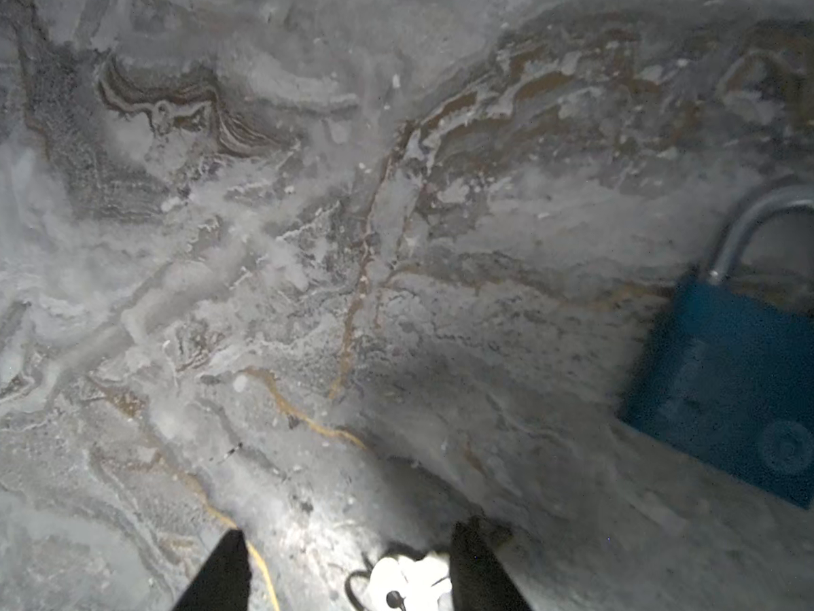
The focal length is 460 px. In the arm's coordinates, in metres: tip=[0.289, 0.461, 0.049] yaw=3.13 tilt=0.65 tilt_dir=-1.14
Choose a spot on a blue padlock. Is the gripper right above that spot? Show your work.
Blue padlock: pixel (751, 387)
Going straight down, the gripper lands at: (384, 499)
Gap right in the picture ~ 0.083 m
Gap up in the picture ~ 0.033 m
Picture right, in the arm's axes = (cos(yaw), sin(yaw)) = (cos(3.13), sin(3.13)) = (-1.000, 0.012)
Picture up, in the arm's axes = (-sin(yaw), cos(yaw)) = (-0.012, -1.000)
Move = gap right * picture right + gap up * picture up = 0.083 * (-1.000, 0.012) + 0.033 * (-0.012, -1.000) = (-0.083, -0.032) m
New position = tip + move = (0.289, 0.461) + (-0.083, -0.032) = (0.206, 0.429) m
Length of the move = sqrt((-0.083)**2 + (-0.032)**2) = 0.089 m
Lined up (within 0.02 m)? 0.089 >= 0.02, so no
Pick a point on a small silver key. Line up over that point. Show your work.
Small silver key: pixel (409, 587)
Going straight down, the gripper lands at: (384, 499)
Gap right in the picture ~ 0.007 m
Gap up in the picture ~ -0.022 m
Picture right, in the arm's axes = (cos(yaw), sin(yaw)) = (cos(3.13), sin(3.13)) = (-1.000, 0.012)
Picture up, in the arm's axes = (-sin(yaw), cos(yaw)) = (-0.012, -1.000)
Move = gap right * picture right + gap up * picture up = 0.007 * (-1.000, 0.012) + (-0.022) * (-0.012, -1.000) = (-0.007, 0.022) m
New position = tip + move = (0.289, 0.461) + (-0.007, 0.022) = (0.282, 0.483) m
Length of the move = sqrt((-0.007)**2 + 0.022**2) = 0.023 m
Lined up to begin with (within 0.02 m)? 0.023 >= 0.02, so no
